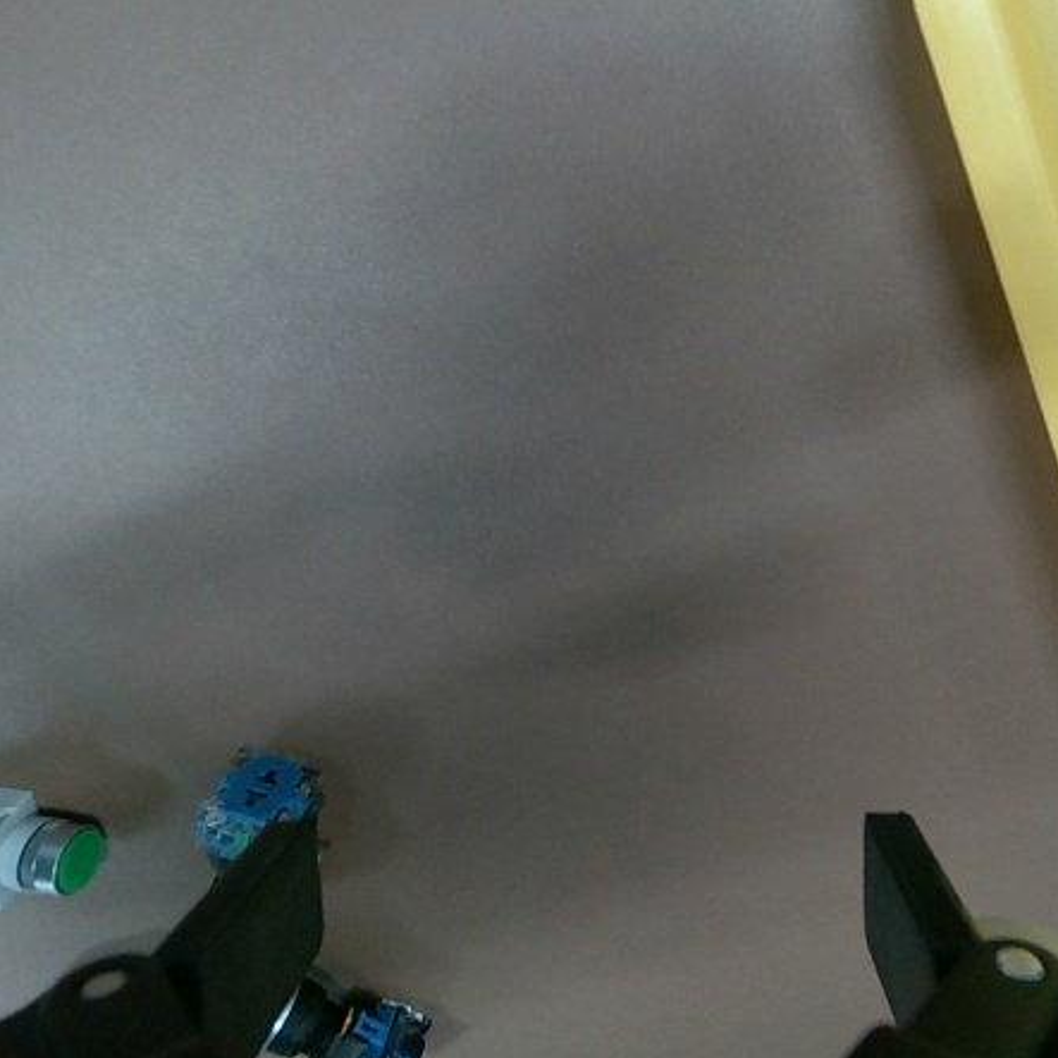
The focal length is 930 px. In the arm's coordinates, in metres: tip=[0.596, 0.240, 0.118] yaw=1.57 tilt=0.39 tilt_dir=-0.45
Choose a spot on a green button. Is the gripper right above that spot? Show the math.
Green button: pixel (3, 853)
Spot straight below the gripper: (682, 516)
Gap right in the picture: about -0.263 m
Gap up in the picture: about -0.154 m
Picture right, in the arm's axes = (cos(yaw), sin(yaw)) = (cos(1.57), sin(1.57)) = (0.001, 1.000)
Picture up, in the arm's axes = (-sin(yaw), cos(yaw)) = (-1.000, 0.001)
Move = gap right * picture right + gap up * picture up = -0.263 * (0.001, 1.000) + (-0.154) * (-1.000, 0.001) = (0.154, -0.263) m
New position = tip + move = (0.596, 0.240) + (0.154, -0.263) = (0.750, -0.023) m
Length of the move = sqrt(0.154^2 + (-0.263)^2) = 0.305 m
Lined up (within 0.02 m)? 0.305 >= 0.02, so no
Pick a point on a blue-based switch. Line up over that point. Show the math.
Blue-based switch: pixel (261, 801)
Spot straight below the gripper: (682, 516)
Gap right in the picture: about -0.148 m
Gap up in the picture: about -0.114 m
Picture right, in the arm's axes = (cos(yaw), sin(yaw)) = (cos(1.57), sin(1.57)) = (0.001, 1.000)
Picture up, in the arm's axes = (-sin(yaw), cos(yaw)) = (-1.000, 0.001)
Move = gap right * picture right + gap up * picture up = -0.148 * (0.001, 1.000) + (-0.114) * (-1.000, 0.001) = (0.114, -0.148) m
New position = tip + move = (0.596, 0.240) + (0.114, -0.148) = (0.710, 0.092) m
Length of the move = sqrt(0.114^2 + (-0.148)^2) = 0.187 m
Already lined up (within 0.02 m)? 0.187 >= 0.02, so no
